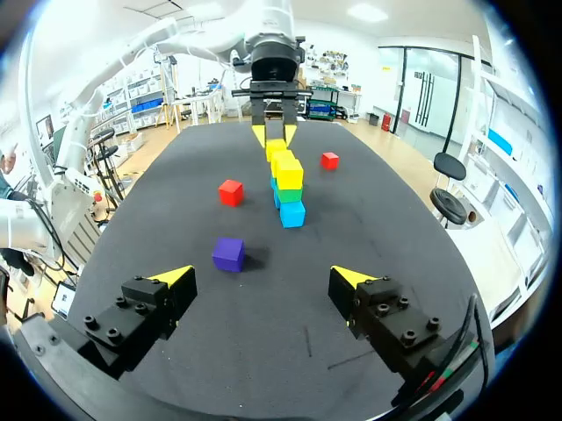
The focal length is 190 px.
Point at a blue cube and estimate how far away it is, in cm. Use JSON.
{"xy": [293, 210], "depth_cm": 25.6}
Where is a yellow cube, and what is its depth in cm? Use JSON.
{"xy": [290, 168], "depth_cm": 22.6}
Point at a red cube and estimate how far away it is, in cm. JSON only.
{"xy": [231, 190], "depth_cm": 29.0}
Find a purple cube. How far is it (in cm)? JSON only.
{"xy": [229, 249], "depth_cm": 20.3}
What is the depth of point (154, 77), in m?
2.876
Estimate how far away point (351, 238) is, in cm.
25.4
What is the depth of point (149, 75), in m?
2.813
